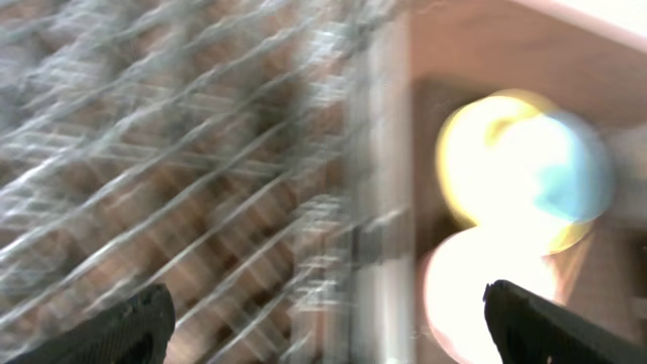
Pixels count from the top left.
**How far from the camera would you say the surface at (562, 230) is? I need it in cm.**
Roughly 38.9 centimeters

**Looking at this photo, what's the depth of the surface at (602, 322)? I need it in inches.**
Roughly 14.9 inches

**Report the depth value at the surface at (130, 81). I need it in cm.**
Roughly 28.4 centimeters

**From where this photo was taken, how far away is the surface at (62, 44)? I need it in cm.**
Roughly 27.6 centimeters

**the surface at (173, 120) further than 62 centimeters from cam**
No

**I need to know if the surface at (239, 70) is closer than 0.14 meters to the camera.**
No

